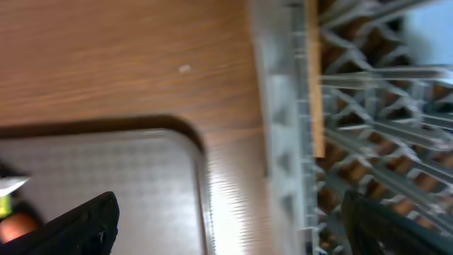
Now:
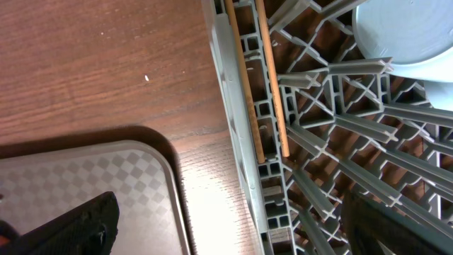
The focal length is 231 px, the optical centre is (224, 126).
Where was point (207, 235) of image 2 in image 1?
[227, 230]
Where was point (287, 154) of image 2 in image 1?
[321, 155]
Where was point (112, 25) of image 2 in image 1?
[155, 12]
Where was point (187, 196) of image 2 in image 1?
[212, 190]
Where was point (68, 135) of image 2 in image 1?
[99, 119]
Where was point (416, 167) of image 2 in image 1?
[450, 177]
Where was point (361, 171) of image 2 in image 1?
[395, 177]
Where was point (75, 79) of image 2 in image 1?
[112, 64]
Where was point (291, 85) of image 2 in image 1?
[336, 85]
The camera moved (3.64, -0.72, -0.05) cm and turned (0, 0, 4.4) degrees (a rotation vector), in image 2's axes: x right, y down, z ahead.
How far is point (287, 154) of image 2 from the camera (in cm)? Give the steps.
Same point in image 1: (321, 155)
Lens distortion: small
Corrected for the turn = (321, 155) rotated by (0, 0, -4.4) degrees = (323, 147)
Shift in x = 323 − 287 = 36 px
Pixels from centre = 323 − 224 = 99 px
Depth = (focal length × move right − pixels from centre × move ahead) ÷ shift = (231 × 3.64 − 99 × (-0.05)) ÷ 36 = (840.84 − (-4.95)) ÷ 36 = 845.79 ÷ 36 = 23.5 cm
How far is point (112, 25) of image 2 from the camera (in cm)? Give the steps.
Same point in image 1: (155, 12)
Lens distortion: small
Corrected for the turn = (155, 12) rotated by (0, 0, -4.4) degrees = (146, 18)
Shift in x = 146 − 112 = 34 px
Pixels from centre = 146 − 224 = -78 px
Depth = (focal length × move right − pixels from centre × move ahead) ÷ shift = (231 × 3.64 − (-78) × (-0.05)) ÷ 34 = (840.84 − 3.9) ÷ 34 = 836.94 ÷ 34 = 24.6 cm
